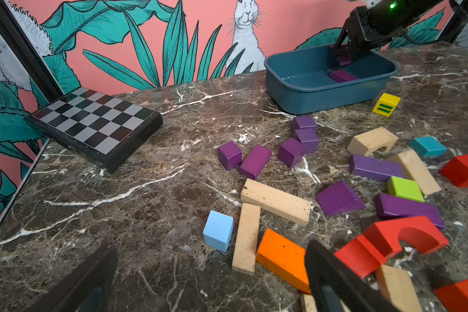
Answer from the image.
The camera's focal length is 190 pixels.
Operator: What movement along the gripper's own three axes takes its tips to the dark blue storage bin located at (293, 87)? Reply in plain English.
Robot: Head 155 millimeters to the right, 12 millimeters up and 296 millimeters forward.
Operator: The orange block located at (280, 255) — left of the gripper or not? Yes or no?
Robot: No
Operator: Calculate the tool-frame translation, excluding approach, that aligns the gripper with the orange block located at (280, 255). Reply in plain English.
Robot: To center the orange block located at (280, 255) on the tool axis, the gripper moves 74 millimeters to the right and 102 millimeters down.
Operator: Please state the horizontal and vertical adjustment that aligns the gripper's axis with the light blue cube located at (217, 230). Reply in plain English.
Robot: To center the light blue cube located at (217, 230) on the tool axis, the gripper moves 9 millimeters to the right and 98 millimeters down.
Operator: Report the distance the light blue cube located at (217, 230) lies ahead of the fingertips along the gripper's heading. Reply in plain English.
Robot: Looks like 93 millimeters.
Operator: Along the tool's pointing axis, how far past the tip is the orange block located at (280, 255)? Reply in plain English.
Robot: It's 67 millimeters.
